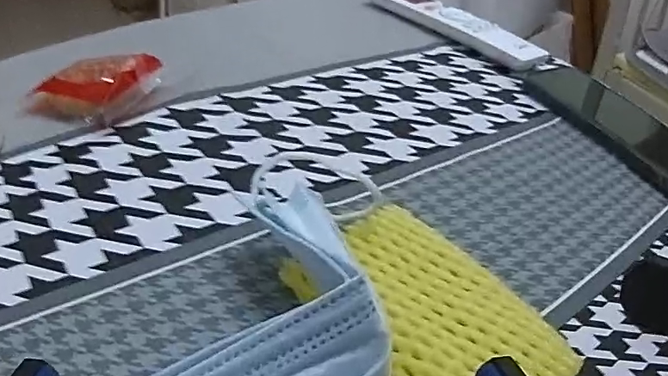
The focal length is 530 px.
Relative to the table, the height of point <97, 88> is 22 millimeters.
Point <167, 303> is 0 millimeters above the table.
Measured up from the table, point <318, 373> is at 30 millimeters.
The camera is 164 millimeters above the table.
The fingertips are 53 millimeters off the table.
